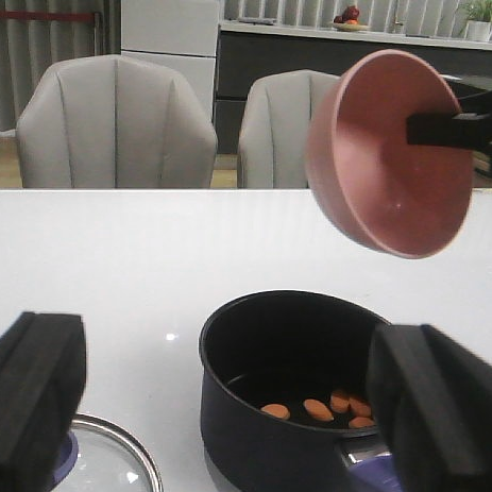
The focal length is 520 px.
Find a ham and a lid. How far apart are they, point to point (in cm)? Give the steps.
Ham: at (321, 406), depth: about 45.6 cm
Lid: at (108, 478), depth: about 38.1 cm
Gap across the image: about 16.9 cm
Depth gap = 45.6 - 38.1 = 7.5 cm
Straight-line distance = sqrt(gap across the image^2 + depth gap^2) = sqrt(16.9^2 + 7.5^2) = 18.5 cm
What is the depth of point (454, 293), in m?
0.677
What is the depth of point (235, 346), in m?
0.464
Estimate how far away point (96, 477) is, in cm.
38.1
